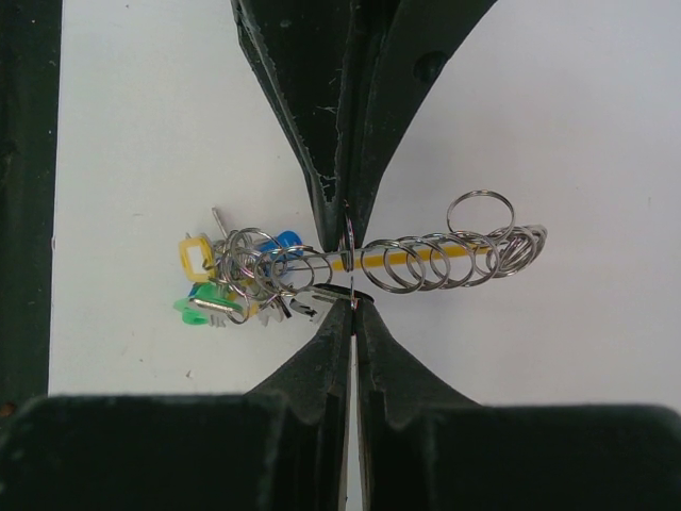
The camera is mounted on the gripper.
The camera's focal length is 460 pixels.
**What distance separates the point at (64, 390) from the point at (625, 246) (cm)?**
48 centimeters

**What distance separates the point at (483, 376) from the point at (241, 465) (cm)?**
36 centimeters

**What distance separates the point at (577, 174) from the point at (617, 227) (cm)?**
7 centimeters

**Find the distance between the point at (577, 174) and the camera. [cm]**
42 centimeters

